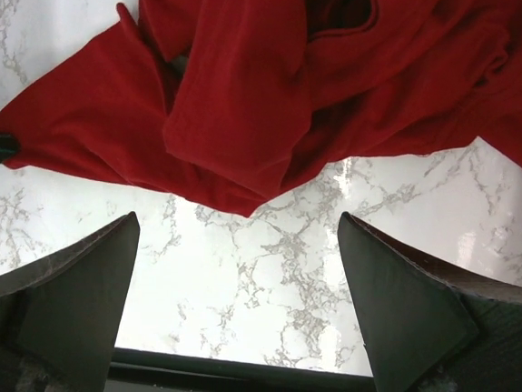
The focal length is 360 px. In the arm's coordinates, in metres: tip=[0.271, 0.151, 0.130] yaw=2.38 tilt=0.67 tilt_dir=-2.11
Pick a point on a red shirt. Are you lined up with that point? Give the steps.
Red shirt: pixel (298, 74)
Where the gripper would land, going straight down: (256, 186)
Gap right in the picture ≈ 0.023 m
Gap up in the picture ≈ 0.063 m
Picture right, in the arm's axes = (cos(yaw), sin(yaw)) = (cos(2.38), sin(2.38)) = (-0.724, 0.690)
Picture up, in the arm's axes = (-sin(yaw), cos(yaw)) = (-0.690, -0.724)
Move = gap right × picture right + gap up × picture up = 0.023 × (-0.724, 0.690) + 0.063 × (-0.690, -0.724) = (-0.060, -0.030) m
Goal = tip + move = (0.271, 0.151) + (-0.060, -0.030) = (0.211, 0.121) m
Length of the move = √((-0.060)² + (-0.030)²) = 0.067 m
Lined up (within 0.02 m)? 0.067 ≥ 0.02, so no
